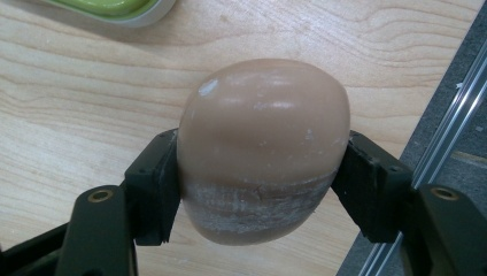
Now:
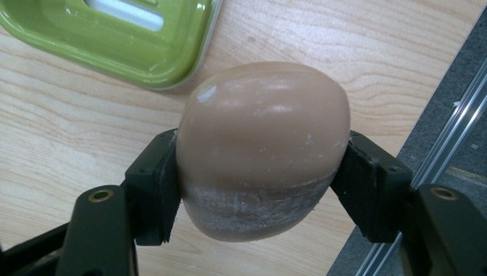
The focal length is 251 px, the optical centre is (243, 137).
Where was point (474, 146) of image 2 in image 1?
[479, 129]
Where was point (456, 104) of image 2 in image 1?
[459, 85]
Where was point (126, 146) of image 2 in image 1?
[92, 114]
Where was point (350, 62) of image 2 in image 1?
out of view
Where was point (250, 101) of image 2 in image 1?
moved
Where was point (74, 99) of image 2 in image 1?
[20, 55]
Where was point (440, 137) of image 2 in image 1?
[443, 121]
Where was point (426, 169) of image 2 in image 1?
[431, 155]
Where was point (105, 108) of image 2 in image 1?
[61, 66]
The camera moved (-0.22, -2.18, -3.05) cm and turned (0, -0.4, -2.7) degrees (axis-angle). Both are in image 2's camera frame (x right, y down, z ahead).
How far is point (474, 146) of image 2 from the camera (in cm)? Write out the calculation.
Match in image 1: (479, 129)
Lens distortion: small
Without the rotation = (479, 129) rotated by (0, 0.4, 2.7) degrees = (482, 140)
Disparity in x = 482 - 474 = 8 px, too small to triangulate
Depth ≈ 84.6 cm
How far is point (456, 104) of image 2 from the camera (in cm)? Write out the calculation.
Match in image 1: (459, 85)
Lens distortion: small
Without the rotation = (459, 85) rotated by (0, 0.4, 2.7) degrees = (464, 95)
Disparity in y = 95 - 104 = -9 px, too small to triangulate
Depth ≈ 80.5 cm
